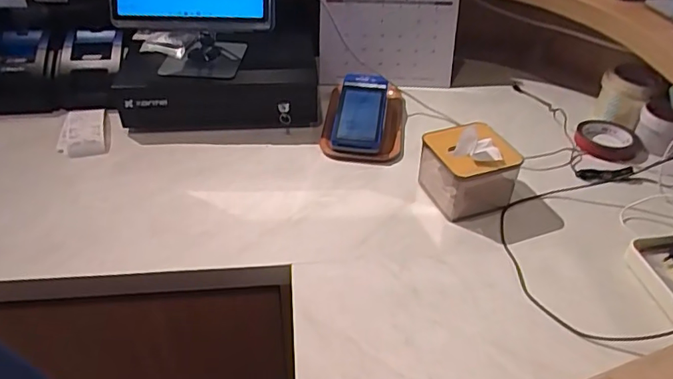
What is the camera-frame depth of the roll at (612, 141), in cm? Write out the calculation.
Edges: (576, 128), (642, 150)
Physical size parallel to the image plane ~ 11.9 cm
Apparent size = sqrt((642 - 576)**2 + (150 - 128)**2) = 70 px
Focal length ~ 530 px
Distance = focal length * physical size / apparent size = 530 * 11.9 / 70 = 90.1 cm
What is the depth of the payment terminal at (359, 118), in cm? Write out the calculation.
Edges: (366, 74), (354, 152)
Physical size parallel to the image plane ~ 13.8 cm
Apparent size = sqrt((366 - 354)**2 + (152 - 74)**2) = 79 px
Distance = focal length * physical size / apparent size = 530 * 13.8 / 79 = 92.6 cm
